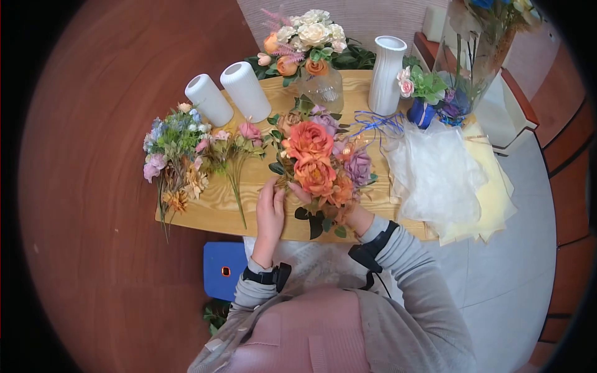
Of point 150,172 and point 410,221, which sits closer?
point 410,221

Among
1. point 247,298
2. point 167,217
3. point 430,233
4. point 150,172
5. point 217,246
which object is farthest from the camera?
point 217,246

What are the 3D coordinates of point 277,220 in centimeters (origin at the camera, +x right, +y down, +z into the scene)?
(-6.8, 6.6, 38.4)

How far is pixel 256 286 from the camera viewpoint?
0.356m

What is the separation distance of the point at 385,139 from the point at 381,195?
0.529 feet

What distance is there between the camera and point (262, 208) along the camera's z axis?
37.6 cm

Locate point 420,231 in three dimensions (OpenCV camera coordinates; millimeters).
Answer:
(262, 104, 391)

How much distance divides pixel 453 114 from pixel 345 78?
400 millimetres

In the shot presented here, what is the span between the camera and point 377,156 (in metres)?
0.473

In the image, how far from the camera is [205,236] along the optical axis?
2.666 feet

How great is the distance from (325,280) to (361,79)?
0.653 m

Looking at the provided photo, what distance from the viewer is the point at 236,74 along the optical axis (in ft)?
1.345

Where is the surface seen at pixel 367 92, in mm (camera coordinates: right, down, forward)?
(187, -318, 556)

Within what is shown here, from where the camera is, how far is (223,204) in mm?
509

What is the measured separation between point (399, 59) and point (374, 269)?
1.589ft

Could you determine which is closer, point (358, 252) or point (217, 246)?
point (358, 252)

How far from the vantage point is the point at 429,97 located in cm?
33.8

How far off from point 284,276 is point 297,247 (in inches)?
7.36

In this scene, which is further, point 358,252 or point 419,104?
point 419,104

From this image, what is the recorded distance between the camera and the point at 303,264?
0.555 meters

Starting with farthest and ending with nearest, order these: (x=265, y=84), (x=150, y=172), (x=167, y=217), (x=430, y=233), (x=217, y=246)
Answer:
(x=217, y=246) → (x=265, y=84) → (x=167, y=217) → (x=150, y=172) → (x=430, y=233)

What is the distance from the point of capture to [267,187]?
15.18 inches

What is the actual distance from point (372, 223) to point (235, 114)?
0.594m
